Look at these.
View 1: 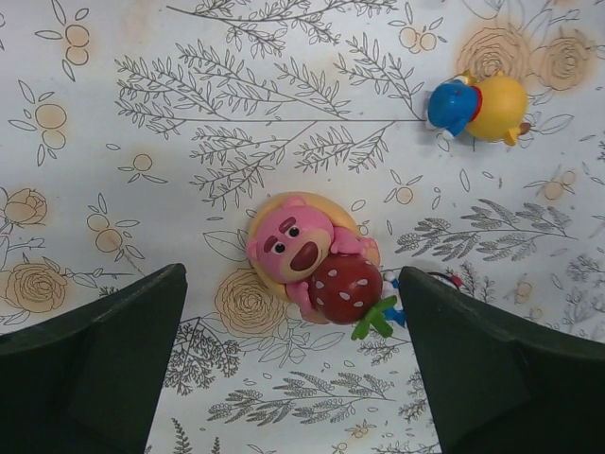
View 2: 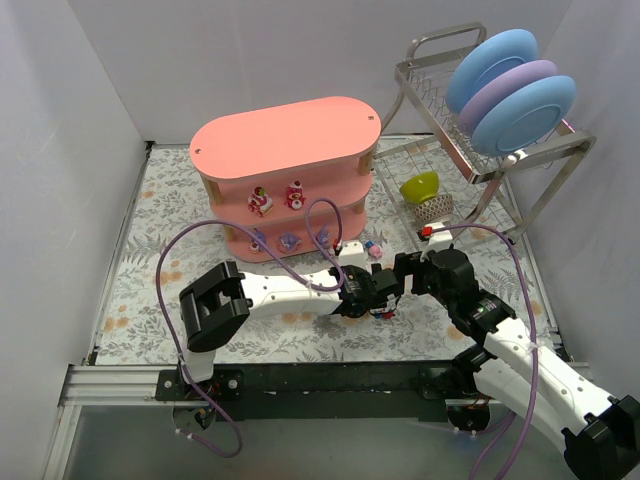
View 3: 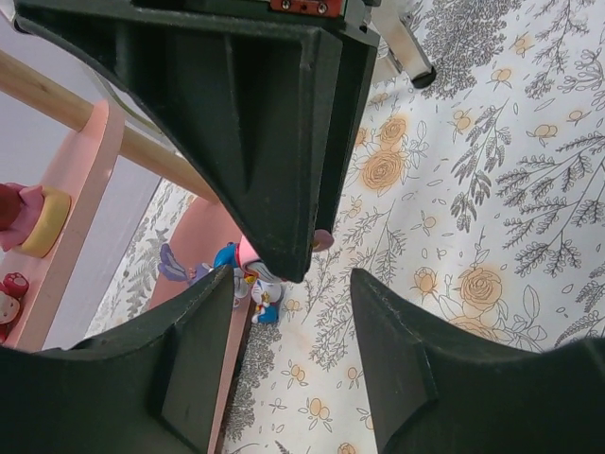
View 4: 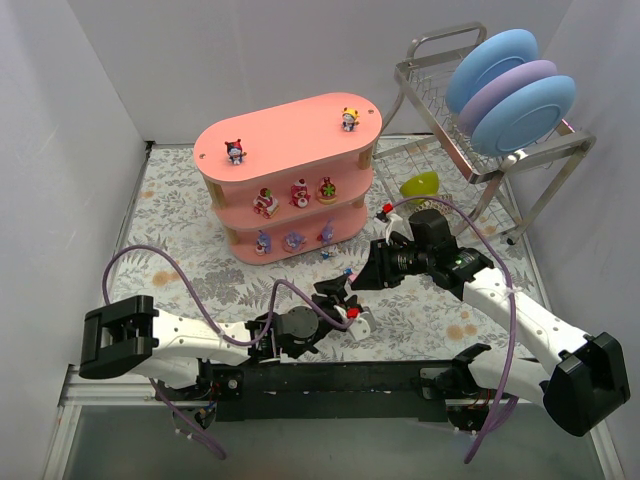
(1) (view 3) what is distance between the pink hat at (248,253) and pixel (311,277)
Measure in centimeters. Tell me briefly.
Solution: It's about 21.7 cm.
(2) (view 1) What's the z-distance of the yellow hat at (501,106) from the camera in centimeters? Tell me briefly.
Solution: Estimated at 16.5 cm.
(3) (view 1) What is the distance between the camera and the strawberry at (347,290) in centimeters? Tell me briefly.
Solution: 14.6 cm or so.
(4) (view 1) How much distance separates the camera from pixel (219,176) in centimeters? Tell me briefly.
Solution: Around 18.0 cm.
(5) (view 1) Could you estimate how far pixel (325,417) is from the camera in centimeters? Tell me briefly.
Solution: Around 22.1 cm.
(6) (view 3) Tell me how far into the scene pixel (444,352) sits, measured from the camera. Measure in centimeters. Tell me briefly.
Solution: 6.5 cm.
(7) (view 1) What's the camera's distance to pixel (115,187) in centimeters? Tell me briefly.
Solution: It's 17.5 cm away.
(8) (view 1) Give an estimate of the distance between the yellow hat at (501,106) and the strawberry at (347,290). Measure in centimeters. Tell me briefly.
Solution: About 10.9 cm, straight-line.
